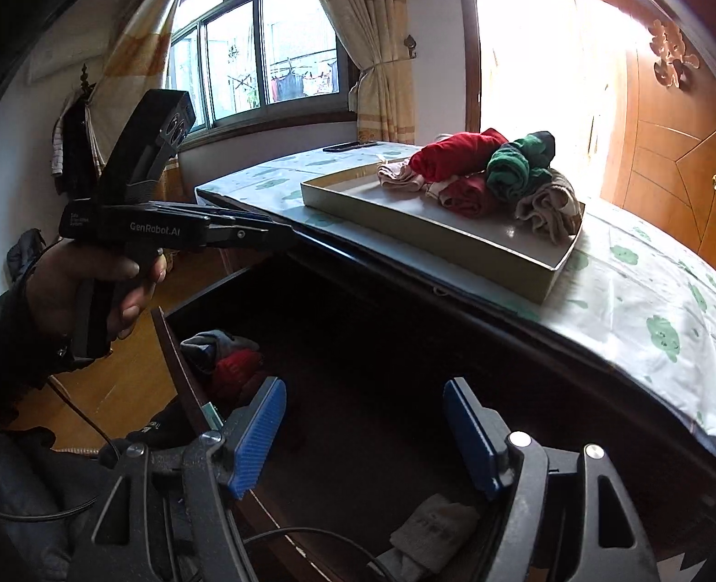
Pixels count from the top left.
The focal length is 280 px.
the surface at <319, 503> z-depth ... 20.5cm.
deeper object, the surface at <578, 250> vs the surface at <433, 298> ... The surface at <578, 250>.
which farther the surface at <574, 208> or the surface at <418, 102> ... The surface at <418, 102>.
the surface at <418, 102> ↔ the surface at <470, 199> distance ... 112.3cm.
greater camera distance (the surface at <567, 295>, the surface at <470, 199>) ... The surface at <470, 199>.
estimated 3D distance, the surface at <319, 503> to the surface at <567, 295> ... 28.1cm.
